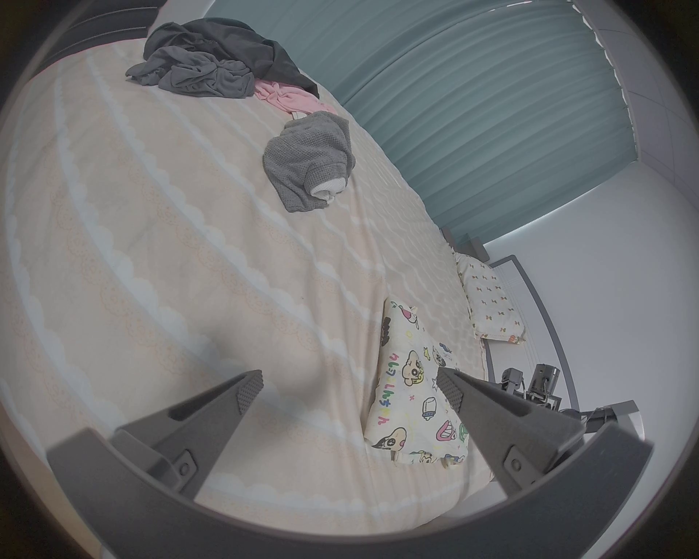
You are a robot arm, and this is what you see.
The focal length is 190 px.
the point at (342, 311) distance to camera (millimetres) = 223
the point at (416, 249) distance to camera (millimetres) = 565
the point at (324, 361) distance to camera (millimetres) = 178
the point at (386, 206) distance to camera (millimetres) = 530
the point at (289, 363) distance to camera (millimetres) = 152
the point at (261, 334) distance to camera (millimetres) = 146
